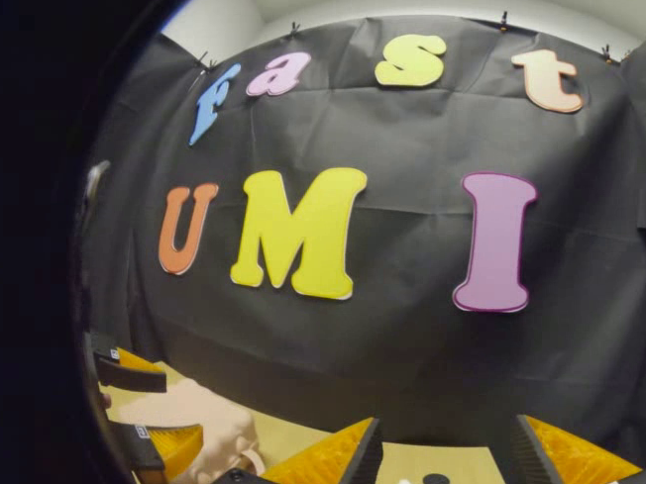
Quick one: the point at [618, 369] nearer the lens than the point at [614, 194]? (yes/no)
yes

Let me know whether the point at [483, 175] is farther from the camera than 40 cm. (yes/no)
yes

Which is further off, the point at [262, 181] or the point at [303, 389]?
Comparing the point at [303, 389] and the point at [262, 181], the more distant object is the point at [262, 181].

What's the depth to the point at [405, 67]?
Measured from the camera, the point at [405, 67] is 74.2 cm away.

